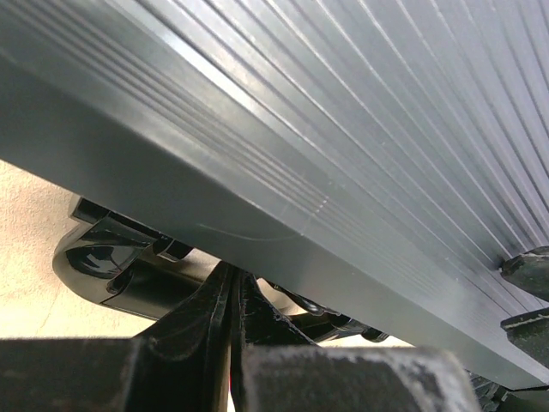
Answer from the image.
depth at the point at (208, 301): 9.8 cm
closer to camera (the point at (273, 360) vs the point at (494, 353)): the point at (273, 360)
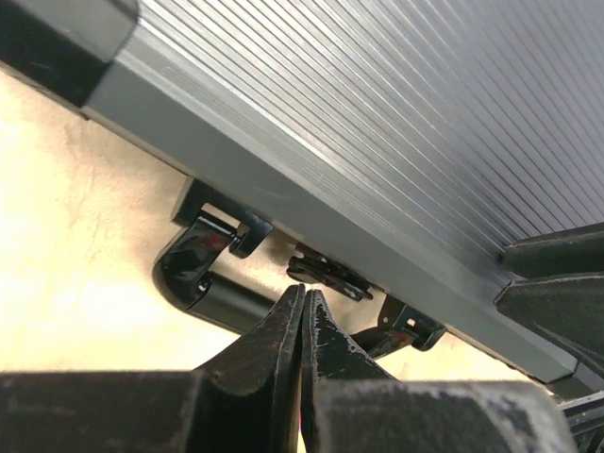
depth at the point at (42, 107): 17.2 cm
closer to camera (the point at (530, 270) vs the point at (336, 110)): the point at (336, 110)
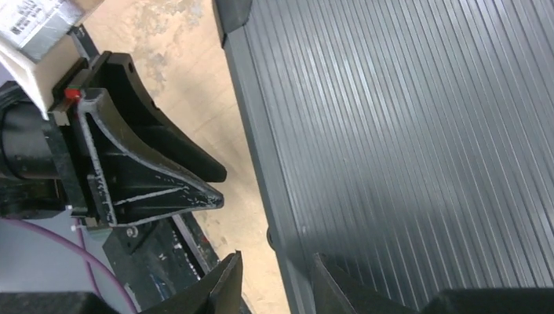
depth at the point at (20, 268): 60.9 cm
